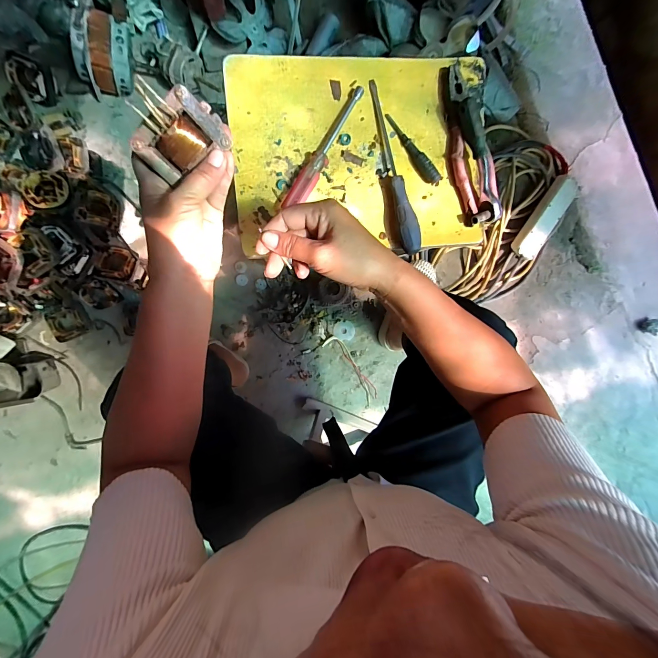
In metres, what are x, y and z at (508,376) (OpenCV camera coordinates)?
(0.185, 0.049, 0.330)

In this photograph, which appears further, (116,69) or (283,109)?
(116,69)

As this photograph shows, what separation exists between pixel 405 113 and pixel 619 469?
127.3 cm

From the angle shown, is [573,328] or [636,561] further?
[636,561]

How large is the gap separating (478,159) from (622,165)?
32.61 inches

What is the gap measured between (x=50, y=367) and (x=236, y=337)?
0.439m

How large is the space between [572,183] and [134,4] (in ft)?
3.607

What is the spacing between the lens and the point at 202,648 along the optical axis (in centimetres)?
17.5

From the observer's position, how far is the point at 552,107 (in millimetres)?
927

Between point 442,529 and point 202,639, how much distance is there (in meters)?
0.181

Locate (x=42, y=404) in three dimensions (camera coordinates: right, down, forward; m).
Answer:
(-0.718, 0.188, 0.798)

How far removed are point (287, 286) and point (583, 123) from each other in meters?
0.979

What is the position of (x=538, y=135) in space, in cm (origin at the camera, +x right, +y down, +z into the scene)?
(60.4, -56.0, 91.9)

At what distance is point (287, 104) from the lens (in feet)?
1.285

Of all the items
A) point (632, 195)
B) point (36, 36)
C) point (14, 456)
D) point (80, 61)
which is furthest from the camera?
point (632, 195)

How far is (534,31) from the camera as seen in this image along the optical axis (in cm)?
86.4

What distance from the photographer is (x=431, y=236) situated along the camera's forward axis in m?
0.434

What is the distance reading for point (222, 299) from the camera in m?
0.821

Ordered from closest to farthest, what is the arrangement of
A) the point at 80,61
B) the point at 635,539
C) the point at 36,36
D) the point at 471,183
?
1. the point at 471,183
2. the point at 80,61
3. the point at 36,36
4. the point at 635,539

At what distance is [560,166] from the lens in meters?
0.855

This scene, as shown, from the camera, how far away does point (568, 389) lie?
973 mm

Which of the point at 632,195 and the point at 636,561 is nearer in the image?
the point at 632,195

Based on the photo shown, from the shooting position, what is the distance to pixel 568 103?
0.920 m
